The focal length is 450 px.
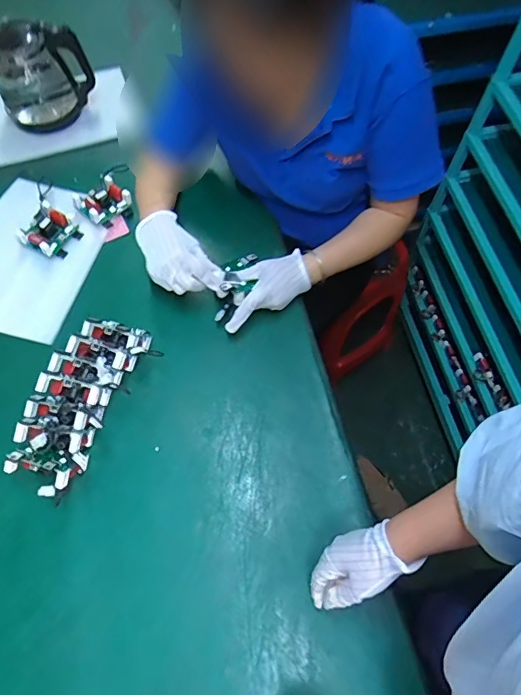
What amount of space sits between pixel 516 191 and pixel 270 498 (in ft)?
2.574

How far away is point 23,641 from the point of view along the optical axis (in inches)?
22.78

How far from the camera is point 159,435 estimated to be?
0.694m

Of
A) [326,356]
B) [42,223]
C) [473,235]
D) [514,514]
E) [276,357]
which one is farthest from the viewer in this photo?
[326,356]

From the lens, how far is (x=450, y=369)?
1.292 metres

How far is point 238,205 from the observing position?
95.4cm

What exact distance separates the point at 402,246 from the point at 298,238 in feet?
1.162

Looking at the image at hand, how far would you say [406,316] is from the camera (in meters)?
1.473

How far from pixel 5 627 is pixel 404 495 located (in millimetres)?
1092

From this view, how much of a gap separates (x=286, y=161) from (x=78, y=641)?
77.5cm

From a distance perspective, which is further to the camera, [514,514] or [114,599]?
[114,599]

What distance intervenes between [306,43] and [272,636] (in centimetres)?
78.5

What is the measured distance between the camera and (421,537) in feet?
1.641

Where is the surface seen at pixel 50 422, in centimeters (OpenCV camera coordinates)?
(-28.8, 10.2, 62.3)

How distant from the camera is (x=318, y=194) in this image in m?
0.804

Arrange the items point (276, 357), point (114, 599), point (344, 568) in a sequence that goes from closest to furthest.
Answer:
point (344, 568), point (114, 599), point (276, 357)

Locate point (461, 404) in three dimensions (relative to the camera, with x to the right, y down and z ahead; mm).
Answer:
(559, 157, 1263)

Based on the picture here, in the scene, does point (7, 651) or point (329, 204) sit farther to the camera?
point (329, 204)

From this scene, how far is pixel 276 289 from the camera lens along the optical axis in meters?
0.736

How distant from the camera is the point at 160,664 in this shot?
1.905 feet

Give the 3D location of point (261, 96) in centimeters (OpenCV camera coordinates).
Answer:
(0.1, -39.0, 70.6)

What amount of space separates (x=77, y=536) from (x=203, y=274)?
1.375 feet
